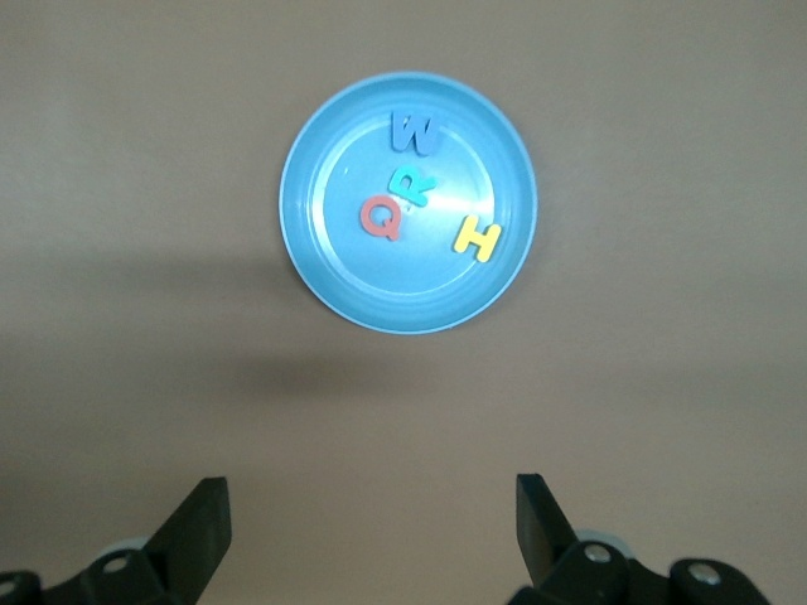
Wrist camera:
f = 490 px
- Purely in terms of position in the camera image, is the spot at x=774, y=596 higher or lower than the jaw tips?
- lower
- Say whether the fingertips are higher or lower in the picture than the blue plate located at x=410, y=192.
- lower
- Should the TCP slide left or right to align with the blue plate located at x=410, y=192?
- right
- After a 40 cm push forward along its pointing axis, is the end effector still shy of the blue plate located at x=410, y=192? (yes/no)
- no
